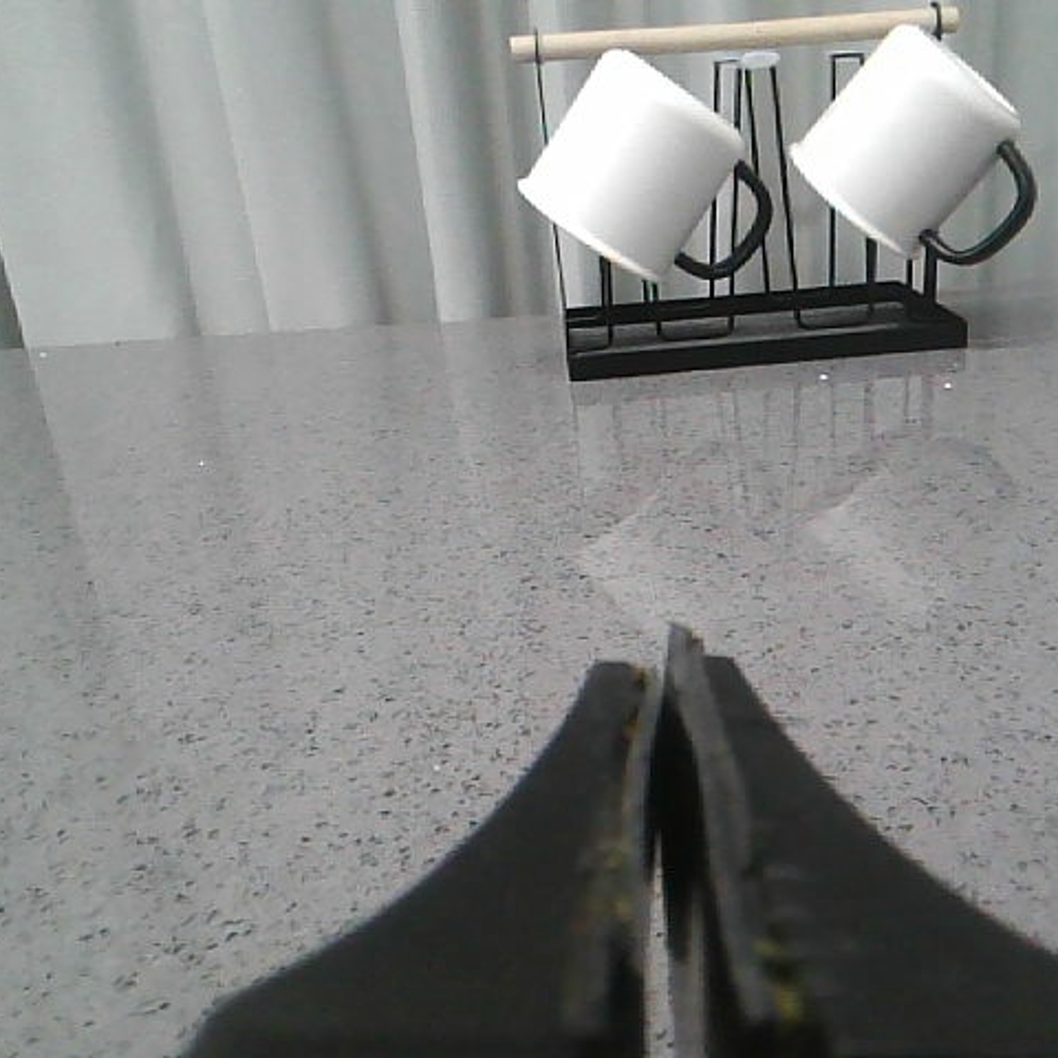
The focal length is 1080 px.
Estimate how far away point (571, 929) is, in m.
0.067
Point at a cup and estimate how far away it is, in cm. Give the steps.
Pixel: (918, 126)
Edge pixels: (844, 88), (1015, 234)
Apparent size = √((1015 - 844)² + (234 - 88)²) = 225 px
Actual size ≈ 11.5 cm
Depth = focal length · actual size / apparent size = 1080 · 11.5 / 225 = 55.2 cm
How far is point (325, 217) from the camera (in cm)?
74.3
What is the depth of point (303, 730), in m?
0.292
